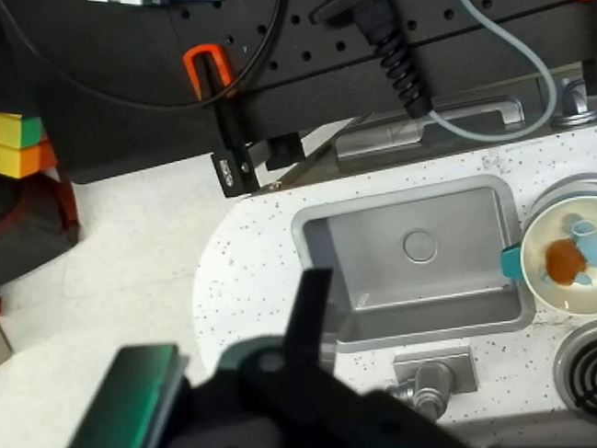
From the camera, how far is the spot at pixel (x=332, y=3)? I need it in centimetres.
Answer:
About 44.4 centimetres.
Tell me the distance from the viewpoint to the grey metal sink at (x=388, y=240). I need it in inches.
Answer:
About 32.6 inches.
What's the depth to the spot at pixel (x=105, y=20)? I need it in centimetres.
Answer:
About 54.6 centimetres.
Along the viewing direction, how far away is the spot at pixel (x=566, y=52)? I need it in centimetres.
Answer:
About 44.2 centimetres.
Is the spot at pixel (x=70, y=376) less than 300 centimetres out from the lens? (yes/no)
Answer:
Yes.
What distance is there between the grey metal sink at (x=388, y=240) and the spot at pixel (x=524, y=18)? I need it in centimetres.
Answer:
About 42.1 centimetres.
